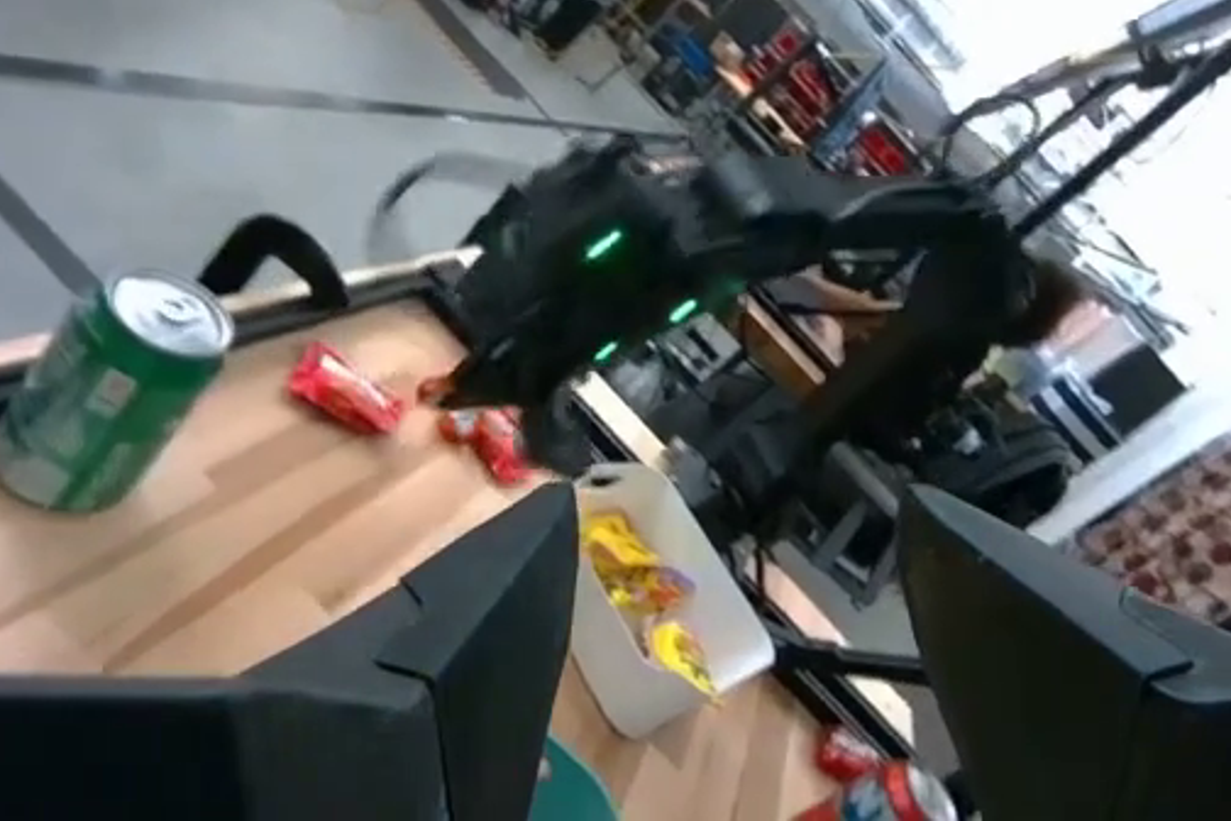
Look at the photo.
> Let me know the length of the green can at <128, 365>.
About 12.8 centimeters.
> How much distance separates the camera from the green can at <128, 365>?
About 34.2 centimeters.
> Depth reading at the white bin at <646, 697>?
About 55.2 centimeters.
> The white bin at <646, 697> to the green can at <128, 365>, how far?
About 37.8 centimeters.
